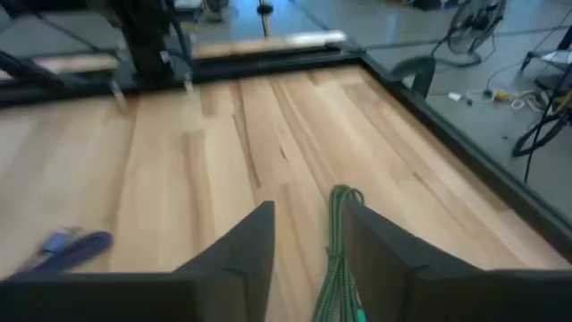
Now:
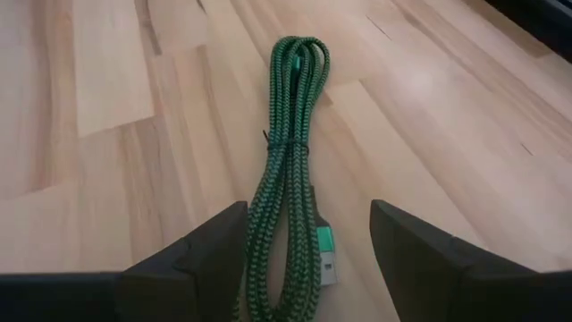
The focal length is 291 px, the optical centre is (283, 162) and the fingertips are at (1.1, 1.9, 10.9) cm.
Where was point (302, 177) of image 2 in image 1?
[349, 278]
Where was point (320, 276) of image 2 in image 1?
out of view
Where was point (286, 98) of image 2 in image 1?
[339, 228]
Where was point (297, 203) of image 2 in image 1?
[346, 293]
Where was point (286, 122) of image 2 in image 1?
[340, 243]
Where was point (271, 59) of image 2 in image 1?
[329, 199]
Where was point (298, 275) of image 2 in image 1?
out of view
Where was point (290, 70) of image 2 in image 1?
[341, 208]
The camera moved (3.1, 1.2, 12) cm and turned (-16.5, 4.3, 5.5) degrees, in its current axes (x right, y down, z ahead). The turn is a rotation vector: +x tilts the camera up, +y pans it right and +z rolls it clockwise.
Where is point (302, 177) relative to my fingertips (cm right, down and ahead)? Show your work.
In image 1: (349, 278)
Lens distortion: small
With the camera's turn undone = (349, 278) rotated by (16.5, -4.3, -5.5) degrees = (329, 183)
Parallax in x = 329 - 302 = 27 px
Pixels from centre = 329 - 283 = 46 px
Depth = (focal length × move right - pixels from centre × move ahead) / parallax = (291 × 3.1 - 46 × 12) / 27 = (902.1 - 552) / 27 = 350.1 / 27 = 13.0 cm
Right of the camera = (x - centre x) × depth / focal length = (302 - 283) × 13.0 / 291 = 0.8 cm
Down from the camera = (y - centre y) × depth / focal length = (177 - 162) × 13.0 / 291 = 0.7 cm
Offset = (right, down, depth) - fingertips = (0.8, 0.7, 13.0) - (1.1, 1.9, 10.9) = (-0.3, -1.2, 2.1) cm
Would the fingertips close on that exact spot? no
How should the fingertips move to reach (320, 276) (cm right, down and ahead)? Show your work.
In image 1: out of view, so can't triangulate
Depth ≈ 10.9 cm
Right of the camera = (x - centre x) × depth / focal length = (320 - 283) × 10.9 / 291 = 1.4 cm
Down from the camera = (y - centre y) × depth / focal length = (276 - 162) × 10.9 / 291 = 4.3 cm
Offset = (right, down, depth) - fingertips = (1.4, 4.3, 10.9) - (1.1, 1.9, 10.9) = (0.3, 2.4, 0.0) cm
Would the fingertips close on that exact spot? no
